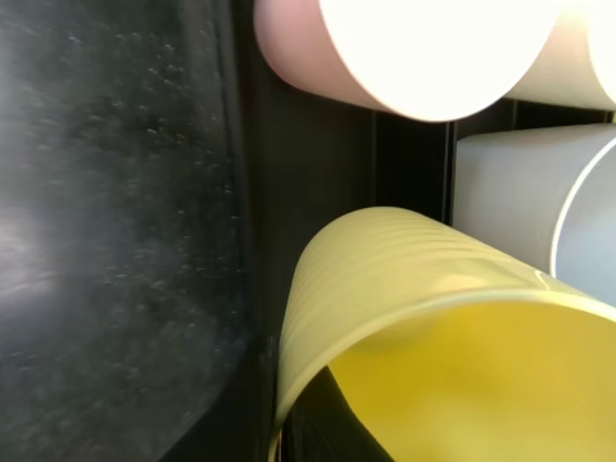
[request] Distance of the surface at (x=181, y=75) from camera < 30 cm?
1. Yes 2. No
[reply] 1
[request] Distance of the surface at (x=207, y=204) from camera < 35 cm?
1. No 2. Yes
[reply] 2
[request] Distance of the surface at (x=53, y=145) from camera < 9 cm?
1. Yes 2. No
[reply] 2
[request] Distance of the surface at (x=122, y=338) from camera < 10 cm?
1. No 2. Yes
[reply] 1
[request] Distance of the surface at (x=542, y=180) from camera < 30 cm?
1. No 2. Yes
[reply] 2
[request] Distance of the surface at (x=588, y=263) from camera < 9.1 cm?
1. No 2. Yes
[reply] 1
